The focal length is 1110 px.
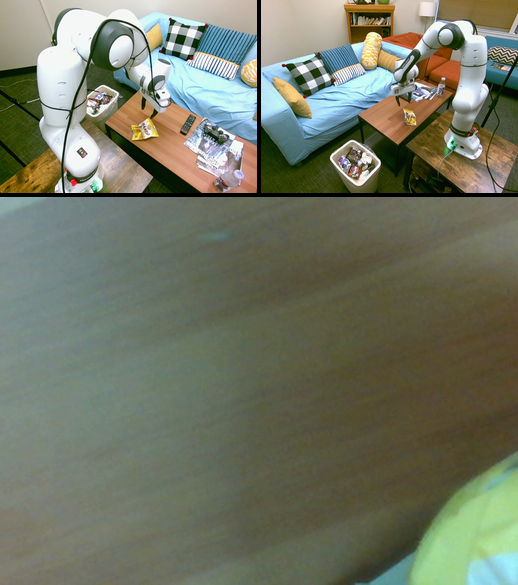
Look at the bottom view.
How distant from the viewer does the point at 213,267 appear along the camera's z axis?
0.235 m

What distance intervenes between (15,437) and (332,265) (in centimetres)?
7.9

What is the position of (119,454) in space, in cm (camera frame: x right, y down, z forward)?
(-3.1, 1.4, 24.5)

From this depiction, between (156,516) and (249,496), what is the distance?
2.1 centimetres

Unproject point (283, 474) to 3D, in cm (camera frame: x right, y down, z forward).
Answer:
(0.5, 1.9, 24.9)

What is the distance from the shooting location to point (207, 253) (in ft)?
0.767

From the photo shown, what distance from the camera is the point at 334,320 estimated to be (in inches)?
9.44

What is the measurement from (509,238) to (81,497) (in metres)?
0.109

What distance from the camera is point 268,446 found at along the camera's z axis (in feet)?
0.810

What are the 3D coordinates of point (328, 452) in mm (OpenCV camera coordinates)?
(15, 14, 248)

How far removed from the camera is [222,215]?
0.761 feet

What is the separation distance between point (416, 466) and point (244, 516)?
40 mm

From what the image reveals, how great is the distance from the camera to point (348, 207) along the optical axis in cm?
23.3

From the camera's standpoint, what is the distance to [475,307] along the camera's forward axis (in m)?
0.241

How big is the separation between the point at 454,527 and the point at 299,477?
6.5 cm

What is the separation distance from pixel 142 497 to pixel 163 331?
3.9 centimetres

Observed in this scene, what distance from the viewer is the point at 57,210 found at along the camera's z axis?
23.0 cm

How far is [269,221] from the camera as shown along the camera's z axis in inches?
9.17
